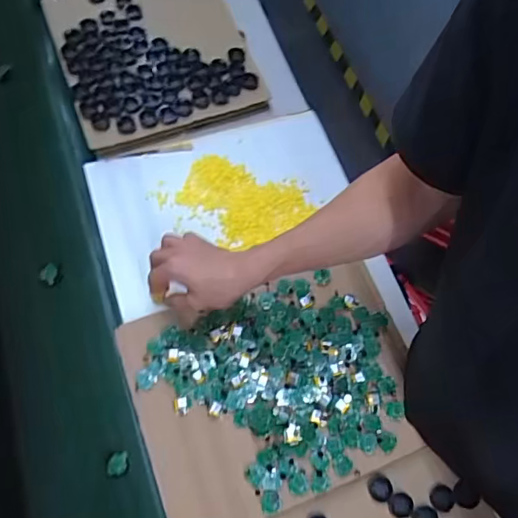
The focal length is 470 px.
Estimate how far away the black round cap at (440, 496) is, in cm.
60.6
